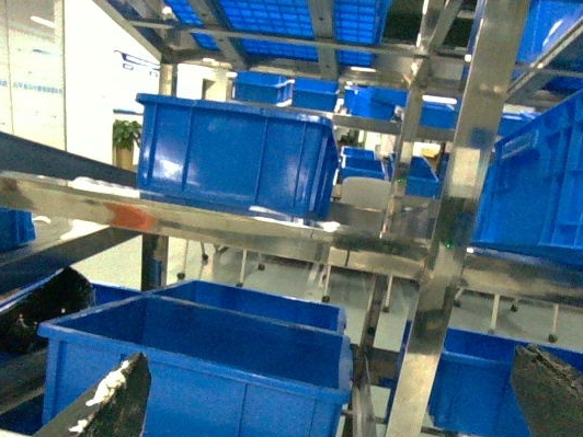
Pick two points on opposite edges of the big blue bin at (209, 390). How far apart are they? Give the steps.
Actual size ≈ 44.3 cm
Endpoints: (48, 355), (338, 419)
Apparent size = √((338 − 48)² + (419 − 355)²) = 297 px
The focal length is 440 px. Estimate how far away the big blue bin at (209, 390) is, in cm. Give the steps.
Distance = focal length × actual size ÷ apparent size = 440 × 44.3 ÷ 297 = 65.6 cm
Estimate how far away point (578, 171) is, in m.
0.443
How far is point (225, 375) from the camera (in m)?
0.613
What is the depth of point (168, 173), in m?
0.787
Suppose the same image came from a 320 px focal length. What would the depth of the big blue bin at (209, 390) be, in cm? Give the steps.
Distance = focal length × actual size ÷ apparent size = 320 × 44.3 ÷ 297 = 47.7 cm
